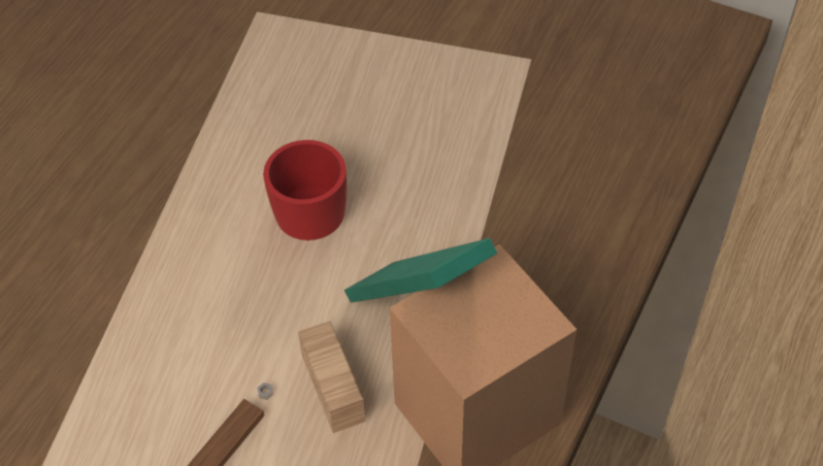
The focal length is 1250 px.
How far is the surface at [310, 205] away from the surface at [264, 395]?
14cm
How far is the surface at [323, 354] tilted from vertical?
90°
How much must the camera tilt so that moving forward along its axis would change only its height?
37°
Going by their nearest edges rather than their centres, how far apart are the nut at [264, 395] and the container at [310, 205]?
12cm
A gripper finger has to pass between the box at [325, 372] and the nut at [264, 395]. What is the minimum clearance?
3cm
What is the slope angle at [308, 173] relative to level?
84°
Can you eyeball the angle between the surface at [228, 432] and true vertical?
90°
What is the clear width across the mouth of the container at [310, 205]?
5cm
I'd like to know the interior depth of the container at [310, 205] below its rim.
5cm
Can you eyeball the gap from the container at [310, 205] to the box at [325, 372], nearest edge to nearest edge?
9cm
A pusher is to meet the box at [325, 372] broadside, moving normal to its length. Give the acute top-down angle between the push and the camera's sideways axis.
20°
